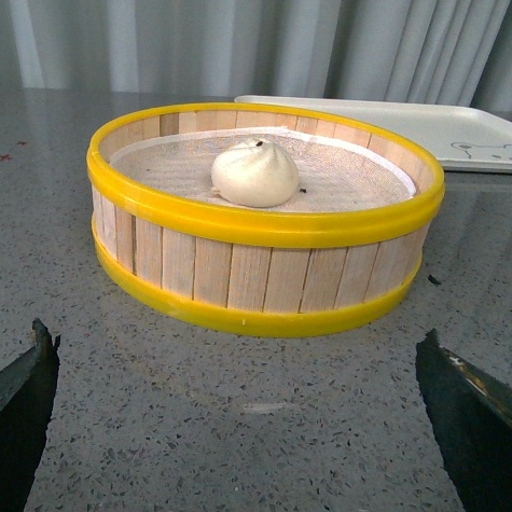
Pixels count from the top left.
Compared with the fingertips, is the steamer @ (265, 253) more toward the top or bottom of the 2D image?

Top.

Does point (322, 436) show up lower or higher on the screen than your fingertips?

Lower.

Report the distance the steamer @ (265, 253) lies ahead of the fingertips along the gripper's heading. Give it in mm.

90 mm.

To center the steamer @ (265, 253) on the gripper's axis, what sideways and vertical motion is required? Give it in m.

Right 0.023 m, down 0.022 m.

